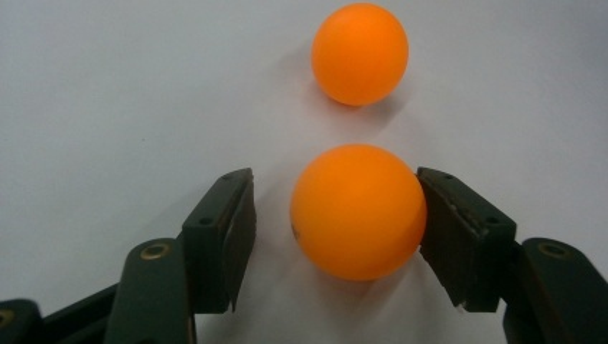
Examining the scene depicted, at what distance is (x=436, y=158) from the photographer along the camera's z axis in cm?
13.3

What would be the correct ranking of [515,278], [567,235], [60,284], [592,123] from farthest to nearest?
1. [592,123]
2. [567,235]
3. [60,284]
4. [515,278]

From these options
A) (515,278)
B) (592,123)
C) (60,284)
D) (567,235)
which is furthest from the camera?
(592,123)

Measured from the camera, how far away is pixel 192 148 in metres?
0.124

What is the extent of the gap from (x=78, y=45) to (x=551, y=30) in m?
0.265

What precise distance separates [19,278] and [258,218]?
75 millimetres

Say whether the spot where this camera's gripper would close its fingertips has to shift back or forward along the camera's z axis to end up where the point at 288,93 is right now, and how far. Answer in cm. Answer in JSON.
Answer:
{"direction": "forward", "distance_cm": 3.0}

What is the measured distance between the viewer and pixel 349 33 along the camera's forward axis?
0.114 m

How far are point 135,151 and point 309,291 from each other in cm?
8.5

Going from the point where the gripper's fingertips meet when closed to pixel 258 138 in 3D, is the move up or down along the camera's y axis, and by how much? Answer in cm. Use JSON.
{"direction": "up", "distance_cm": 2.2}

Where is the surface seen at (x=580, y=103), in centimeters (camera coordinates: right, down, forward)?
(14.4, -3.6, 16.1)

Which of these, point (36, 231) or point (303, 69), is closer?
point (36, 231)

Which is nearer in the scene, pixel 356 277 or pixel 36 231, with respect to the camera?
pixel 356 277

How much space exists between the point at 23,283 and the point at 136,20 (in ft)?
0.420

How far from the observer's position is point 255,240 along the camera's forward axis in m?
0.108

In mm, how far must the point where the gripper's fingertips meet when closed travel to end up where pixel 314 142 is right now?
27

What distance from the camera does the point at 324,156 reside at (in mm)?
79

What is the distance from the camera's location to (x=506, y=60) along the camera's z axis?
0.566 feet

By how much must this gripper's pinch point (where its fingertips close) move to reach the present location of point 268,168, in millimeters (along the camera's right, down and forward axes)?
(-24, -9, 9)

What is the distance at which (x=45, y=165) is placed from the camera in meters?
0.114

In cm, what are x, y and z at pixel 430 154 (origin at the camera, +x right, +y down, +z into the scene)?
(5.5, -0.8, 13.4)

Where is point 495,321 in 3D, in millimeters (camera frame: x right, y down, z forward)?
(58, 46, 94)

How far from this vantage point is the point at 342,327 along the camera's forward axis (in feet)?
0.319

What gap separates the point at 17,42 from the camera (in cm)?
14.2

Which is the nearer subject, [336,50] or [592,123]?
[336,50]

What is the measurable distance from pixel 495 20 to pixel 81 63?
230 millimetres

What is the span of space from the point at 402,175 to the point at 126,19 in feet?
0.530
